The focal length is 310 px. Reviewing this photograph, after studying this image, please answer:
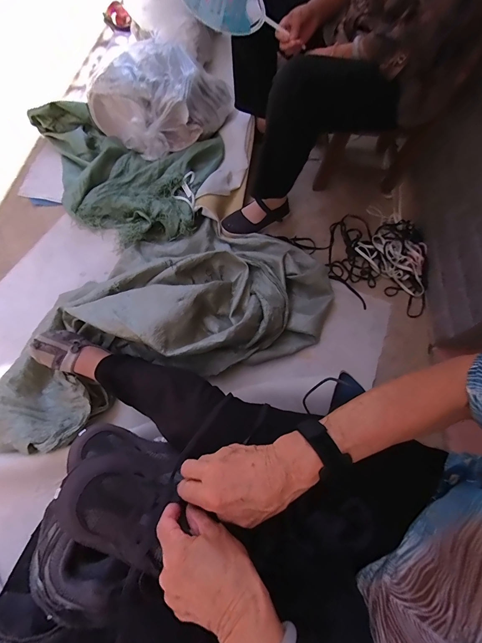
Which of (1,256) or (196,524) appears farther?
(1,256)

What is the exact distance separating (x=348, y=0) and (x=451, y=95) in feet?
1.157

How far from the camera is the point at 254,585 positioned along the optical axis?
0.263 meters

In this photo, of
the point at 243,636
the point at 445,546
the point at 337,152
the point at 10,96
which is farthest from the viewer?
the point at 10,96

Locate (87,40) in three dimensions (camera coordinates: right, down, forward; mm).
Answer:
(-729, -1335, 1478)

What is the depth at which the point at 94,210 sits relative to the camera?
3.125 feet

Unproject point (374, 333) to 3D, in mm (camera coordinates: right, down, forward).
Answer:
(369, 34, 861)

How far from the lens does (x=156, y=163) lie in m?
1.028

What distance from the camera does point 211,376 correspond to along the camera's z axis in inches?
29.60

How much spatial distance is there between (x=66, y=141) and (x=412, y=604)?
1.407m

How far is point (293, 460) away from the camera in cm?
29.9

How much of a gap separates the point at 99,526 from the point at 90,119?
4.150ft

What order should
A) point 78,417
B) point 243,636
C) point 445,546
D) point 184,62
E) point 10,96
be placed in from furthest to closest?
point 10,96, point 184,62, point 78,417, point 445,546, point 243,636

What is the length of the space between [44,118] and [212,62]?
2.598 ft

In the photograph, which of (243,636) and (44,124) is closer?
(243,636)

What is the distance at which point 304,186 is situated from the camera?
44.99 inches

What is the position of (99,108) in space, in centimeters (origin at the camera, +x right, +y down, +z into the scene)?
(-47.6, -71.6, 104.5)

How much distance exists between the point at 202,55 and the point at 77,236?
1.042 metres

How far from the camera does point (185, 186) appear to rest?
96.8 cm

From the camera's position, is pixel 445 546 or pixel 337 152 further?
pixel 337 152

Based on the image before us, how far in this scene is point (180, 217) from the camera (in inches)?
35.29

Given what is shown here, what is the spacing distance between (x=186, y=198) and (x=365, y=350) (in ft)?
2.230

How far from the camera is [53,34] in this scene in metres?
1.558
